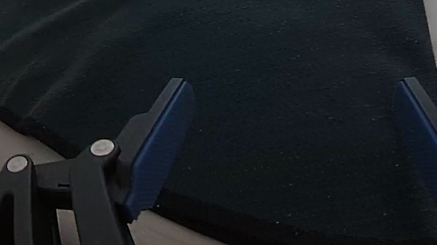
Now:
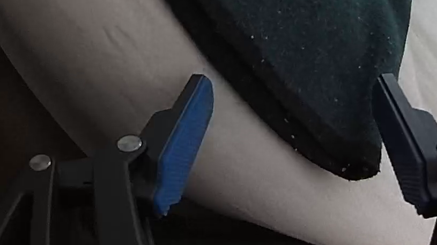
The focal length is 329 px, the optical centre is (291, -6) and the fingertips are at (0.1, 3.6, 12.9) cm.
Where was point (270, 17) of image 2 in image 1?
[285, 194]
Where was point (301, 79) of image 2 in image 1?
[341, 220]
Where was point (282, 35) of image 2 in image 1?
[305, 200]
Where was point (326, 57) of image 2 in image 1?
[356, 185]
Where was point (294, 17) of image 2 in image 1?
[308, 176]
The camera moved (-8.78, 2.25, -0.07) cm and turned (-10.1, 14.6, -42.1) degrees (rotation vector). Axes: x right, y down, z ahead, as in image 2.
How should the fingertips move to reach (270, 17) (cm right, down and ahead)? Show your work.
Same point in image 1: (285, 194)
Lens distortion: too large to triangulate
Depth: about 13.6 cm
Right of the camera = (x - centre x) * depth / focal length = (270 - 291) * 13.6 / 329 = -0.9 cm
Down from the camera = (y - centre y) * depth / focal length = (17 - (-6)) * 13.6 / 329 = 1.0 cm
Offset = (right, down, depth) - fingertips = (-0.9, 1.0, 13.6) - (0.1, 3.6, 12.9) = (-1.0, -2.6, 0.7) cm
If I closed now, would that point be between the fingertips? no
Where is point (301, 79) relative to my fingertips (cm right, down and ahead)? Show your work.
Same point in image 1: (341, 220)
Lens distortion: too large to triangulate
Depth: about 13.2 cm
Right of the camera = (x - centre x) * depth / focal length = (301 - 291) * 13.2 / 329 = 0.4 cm
Down from the camera = (y - centre y) * depth / focal length = (79 - (-6)) * 13.2 / 329 = 3.4 cm
Offset = (right, down, depth) - fingertips = (0.4, 3.4, 13.2) - (0.1, 3.6, 12.9) = (0.3, -0.2, 0.3) cm
If I closed now, would that point be between the fingertips? yes
